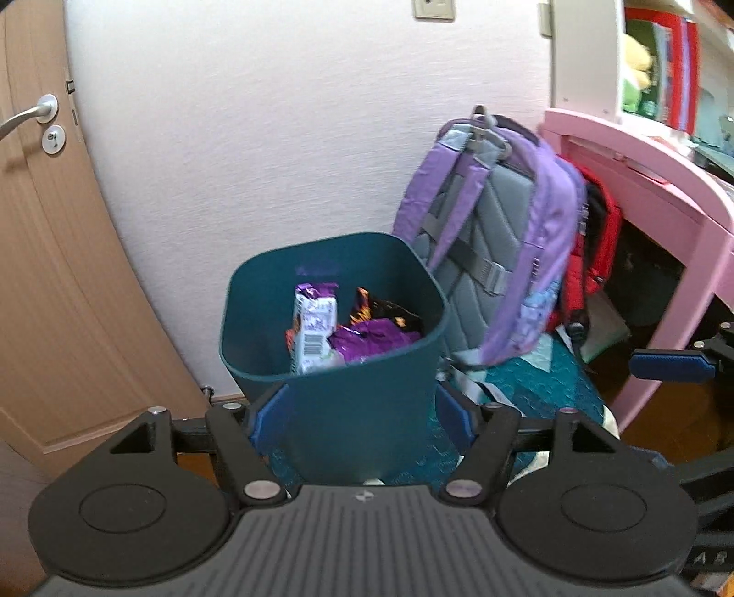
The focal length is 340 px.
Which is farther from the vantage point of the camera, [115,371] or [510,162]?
[115,371]

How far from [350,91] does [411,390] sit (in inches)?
21.07

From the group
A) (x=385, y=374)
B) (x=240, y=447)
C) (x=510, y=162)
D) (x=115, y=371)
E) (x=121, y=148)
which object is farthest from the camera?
(x=115, y=371)

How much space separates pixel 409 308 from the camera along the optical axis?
0.447 m

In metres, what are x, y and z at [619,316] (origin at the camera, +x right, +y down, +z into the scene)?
(0.757, 0.033, 0.808)

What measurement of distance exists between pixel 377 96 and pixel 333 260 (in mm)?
356

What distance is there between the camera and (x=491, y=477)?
0.193 ft

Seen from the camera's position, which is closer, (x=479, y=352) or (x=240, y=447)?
(x=240, y=447)

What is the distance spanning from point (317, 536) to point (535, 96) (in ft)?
2.756

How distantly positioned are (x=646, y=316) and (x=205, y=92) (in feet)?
3.998

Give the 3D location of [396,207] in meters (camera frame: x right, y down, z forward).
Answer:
(0.072, -0.209, 0.720)

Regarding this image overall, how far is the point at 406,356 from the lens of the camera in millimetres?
286

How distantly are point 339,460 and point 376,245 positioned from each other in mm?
283

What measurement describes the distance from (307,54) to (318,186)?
0.886ft

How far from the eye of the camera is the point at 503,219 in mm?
448

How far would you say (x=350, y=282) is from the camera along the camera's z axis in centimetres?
48.7

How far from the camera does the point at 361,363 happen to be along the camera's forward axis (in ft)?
0.901

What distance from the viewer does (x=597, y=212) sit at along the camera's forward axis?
19.79 inches

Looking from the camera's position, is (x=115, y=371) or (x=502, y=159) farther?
(x=115, y=371)

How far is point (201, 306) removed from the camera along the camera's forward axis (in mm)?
763

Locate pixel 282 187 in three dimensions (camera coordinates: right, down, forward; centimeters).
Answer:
(-16.1, -23.3, 64.3)

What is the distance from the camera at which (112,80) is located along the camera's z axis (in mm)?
404

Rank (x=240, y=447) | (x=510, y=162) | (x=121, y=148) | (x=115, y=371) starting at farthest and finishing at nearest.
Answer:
(x=115, y=371) → (x=121, y=148) → (x=510, y=162) → (x=240, y=447)
